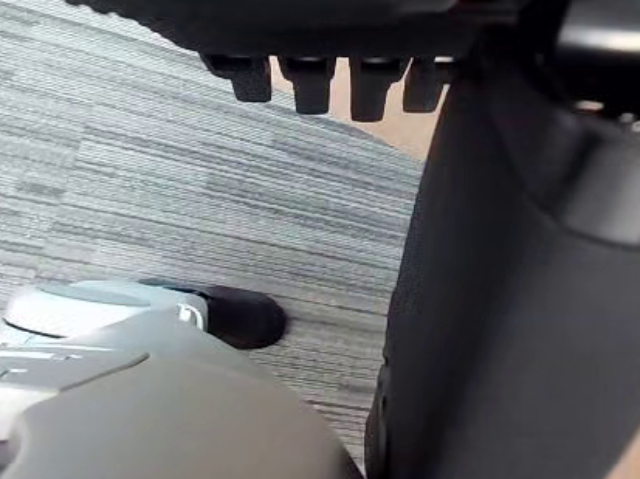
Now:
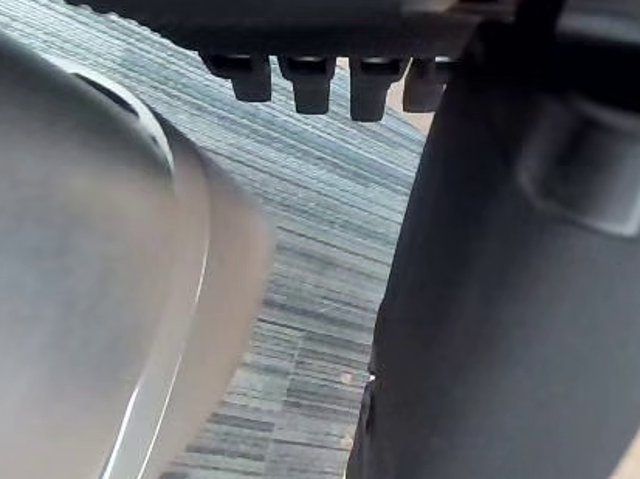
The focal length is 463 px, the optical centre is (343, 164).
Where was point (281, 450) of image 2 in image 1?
out of view
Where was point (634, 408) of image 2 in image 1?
on the gripper
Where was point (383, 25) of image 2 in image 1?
on the gripper
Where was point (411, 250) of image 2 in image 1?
on the gripper
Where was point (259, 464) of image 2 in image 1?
out of view
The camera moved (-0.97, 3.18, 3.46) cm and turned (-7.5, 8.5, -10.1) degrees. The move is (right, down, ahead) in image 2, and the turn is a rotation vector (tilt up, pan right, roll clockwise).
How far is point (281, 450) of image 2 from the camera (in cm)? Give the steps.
In image 1: out of view, so can't triangulate
Estimated depth ≈ 60.2 cm
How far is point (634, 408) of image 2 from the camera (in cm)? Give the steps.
In image 1: it moves with the camera, so can't triangulate
Estimated depth ≈ 5.0 cm
